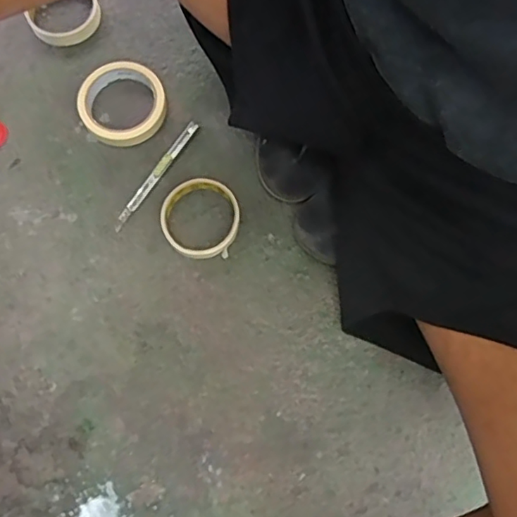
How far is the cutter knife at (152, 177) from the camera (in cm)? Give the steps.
Edges: (195, 123), (115, 229)
Physical size parallel to the image plane ~ 15.2 cm
Apparent size = sqrt((195 - 115)**2 + (229 - 123)**2) = 133 px
Focal length ~ 530 px
Distance from the camera = focal length * physical size / apparent size = 530 * 15.2 / 133 = 60.6 cm
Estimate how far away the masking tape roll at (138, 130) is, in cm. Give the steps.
Edges: (76, 103), (167, 103)
Physical size parallel to the image plane ~ 10.6 cm
Apparent size = 167 - 76 = 91 px
Distance from the camera = focal length * physical size / apparent size = 530 * 10.6 / 91 = 61.7 cm
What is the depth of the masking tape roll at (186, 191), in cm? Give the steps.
Edges: (200, 177), (200, 259)
Physical size parallel to the image plane ~ 9.0 cm
Apparent size = 259 - 177 = 82 px
Distance from the camera = focal length * physical size / apparent size = 530 * 9.0 / 82 = 58.2 cm
